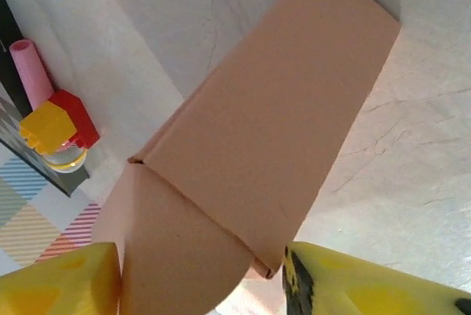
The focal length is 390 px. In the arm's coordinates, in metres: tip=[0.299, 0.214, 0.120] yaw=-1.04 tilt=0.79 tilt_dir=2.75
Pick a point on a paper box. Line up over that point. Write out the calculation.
Paper box: pixel (209, 203)
Going straight down, the gripper lands at: (200, 262)
Gap right in the picture ≈ -0.004 m
Gap up in the picture ≈ 0.011 m
Picture right, in the arm's axes = (cos(yaw), sin(yaw)) = (cos(-1.04), sin(-1.04)) = (0.506, -0.862)
Picture up, in the arm's axes = (-sin(yaw), cos(yaw)) = (0.862, 0.506)
Move = gap right × picture right + gap up × picture up = -0.004 × (0.506, -0.862) + 0.011 × (0.862, 0.506) = (0.007, 0.009) m
Target = tip + move = (0.299, 0.214) + (0.007, 0.009) = (0.306, 0.223) m
Length of the move = √(0.007² + 0.009²) = 0.011 m
Lined up already (within 0.02 m)? 0.011 < 0.02, so yes
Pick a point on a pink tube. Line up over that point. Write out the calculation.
Pink tube: pixel (33, 75)
Going straight down, the gripper lands at: (200, 262)
Gap right in the picture ≈ -0.275 m
Gap up in the picture ≈ -0.180 m (measured in the arm's xy plane; from this camera angle, the point appears above the landing spot)
Picture right, in the arm's axes = (cos(yaw), sin(yaw)) = (cos(-1.04), sin(-1.04)) = (0.506, -0.862)
Picture up, in the arm's axes = (-sin(yaw), cos(yaw)) = (0.862, 0.506)
Move = gap right × picture right + gap up × picture up = -0.275 × (0.506, -0.862) + (-0.180) × (0.862, 0.506) = (-0.294, 0.146) m
Target = tip + move = (0.299, 0.214) + (-0.294, 0.146) = (0.005, 0.360) m
Length of the move = √((-0.294)² + 0.146²) = 0.328 m
Lined up already (within 0.02 m)? 0.328 ≥ 0.02, so no
